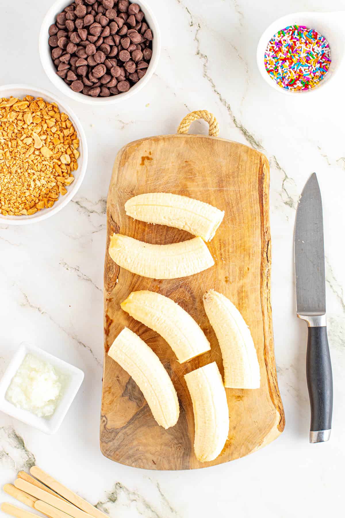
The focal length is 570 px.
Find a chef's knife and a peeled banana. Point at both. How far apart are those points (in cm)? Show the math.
Chef's knife: at (313, 308), depth ≈ 54.2 cm
Peeled banana: at (159, 257), depth ≈ 49.6 cm
Gap in the image plane ≈ 15.3 cm
Depth gap = 54.2 − 49.6 = 4.6 cm
Total distance = √(gap in the image plane² + depth gap²) = √(15.3² + 4.6²) = 16.0 cm
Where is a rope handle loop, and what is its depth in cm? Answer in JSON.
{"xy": [195, 117], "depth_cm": 52.5}
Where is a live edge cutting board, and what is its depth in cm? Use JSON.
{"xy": [227, 276], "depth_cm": 51.9}
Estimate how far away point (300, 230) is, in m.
0.547
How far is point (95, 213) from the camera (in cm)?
56.1
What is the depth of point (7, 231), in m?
0.558
